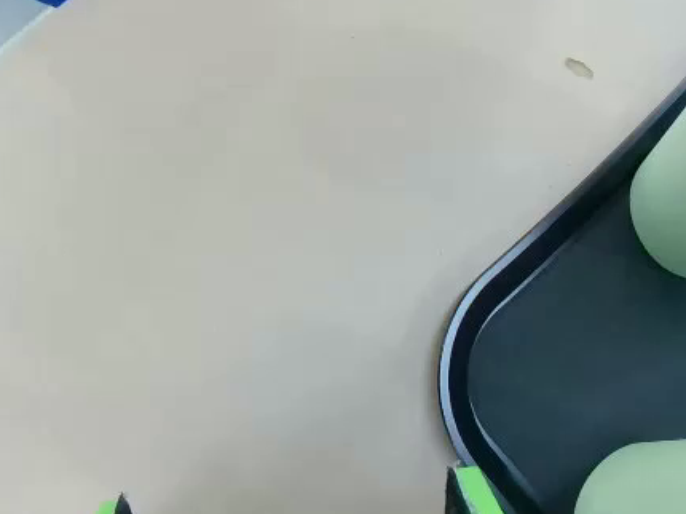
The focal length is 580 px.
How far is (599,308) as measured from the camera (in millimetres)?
238

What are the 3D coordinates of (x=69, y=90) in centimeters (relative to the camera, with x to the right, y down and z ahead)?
(-14.1, -8.9, 27.0)

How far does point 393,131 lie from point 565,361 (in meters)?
0.127

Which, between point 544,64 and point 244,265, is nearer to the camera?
point 244,265

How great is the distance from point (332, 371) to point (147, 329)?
0.082 metres

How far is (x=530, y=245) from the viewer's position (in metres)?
0.243

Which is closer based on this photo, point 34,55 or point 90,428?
point 90,428

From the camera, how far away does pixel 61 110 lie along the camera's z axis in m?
0.267

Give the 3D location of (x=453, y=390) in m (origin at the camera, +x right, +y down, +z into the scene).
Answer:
(0.046, 0.054, 0.229)

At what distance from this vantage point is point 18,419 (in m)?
0.228

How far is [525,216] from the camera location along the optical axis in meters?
0.252

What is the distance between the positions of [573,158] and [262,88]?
0.152 metres

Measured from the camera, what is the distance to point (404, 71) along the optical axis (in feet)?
0.888

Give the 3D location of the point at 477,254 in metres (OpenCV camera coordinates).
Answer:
(0.059, -0.001, 0.247)

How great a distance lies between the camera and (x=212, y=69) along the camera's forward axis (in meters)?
0.271

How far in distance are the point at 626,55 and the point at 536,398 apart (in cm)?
18.8

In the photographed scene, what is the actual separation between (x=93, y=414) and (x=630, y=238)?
255 mm

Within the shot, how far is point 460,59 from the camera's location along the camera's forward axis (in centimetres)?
27.2

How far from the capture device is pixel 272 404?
23.1 centimetres

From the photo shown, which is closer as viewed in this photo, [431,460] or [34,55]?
[431,460]

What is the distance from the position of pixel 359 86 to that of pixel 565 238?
118 millimetres
